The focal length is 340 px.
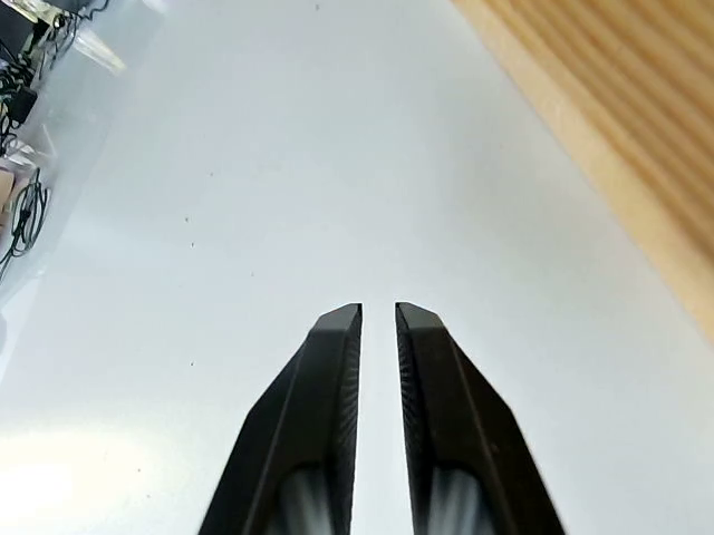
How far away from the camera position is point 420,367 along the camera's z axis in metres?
0.066

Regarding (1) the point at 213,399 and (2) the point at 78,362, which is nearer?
(1) the point at 213,399

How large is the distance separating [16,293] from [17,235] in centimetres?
11.4

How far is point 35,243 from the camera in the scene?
39.3cm

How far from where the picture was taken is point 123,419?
0.631ft

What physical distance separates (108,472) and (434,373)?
0.709 feet

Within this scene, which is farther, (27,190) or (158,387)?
(27,190)

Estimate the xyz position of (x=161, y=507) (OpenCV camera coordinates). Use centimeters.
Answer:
(-9.6, 10.1, 15.7)

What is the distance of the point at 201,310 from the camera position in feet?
0.592

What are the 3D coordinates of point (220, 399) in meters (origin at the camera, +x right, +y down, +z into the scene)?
(-0.068, 0.051, 0.156)

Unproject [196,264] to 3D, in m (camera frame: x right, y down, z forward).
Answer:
(-0.098, -0.014, 0.193)

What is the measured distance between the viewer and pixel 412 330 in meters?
0.075

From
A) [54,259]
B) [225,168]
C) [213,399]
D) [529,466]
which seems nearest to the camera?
[529,466]

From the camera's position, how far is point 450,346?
0.071 m

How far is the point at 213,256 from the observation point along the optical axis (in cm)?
18.7

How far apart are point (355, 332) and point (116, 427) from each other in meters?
0.195

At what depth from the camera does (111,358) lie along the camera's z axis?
217 millimetres

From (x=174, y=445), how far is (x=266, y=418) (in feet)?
0.447

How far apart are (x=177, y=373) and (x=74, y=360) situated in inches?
5.30

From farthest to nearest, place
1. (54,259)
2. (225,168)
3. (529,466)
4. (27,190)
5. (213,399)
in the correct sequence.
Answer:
(27,190), (54,259), (225,168), (213,399), (529,466)

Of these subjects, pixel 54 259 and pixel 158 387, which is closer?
pixel 158 387

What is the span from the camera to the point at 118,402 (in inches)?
7.85

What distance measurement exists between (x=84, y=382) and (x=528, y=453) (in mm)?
280
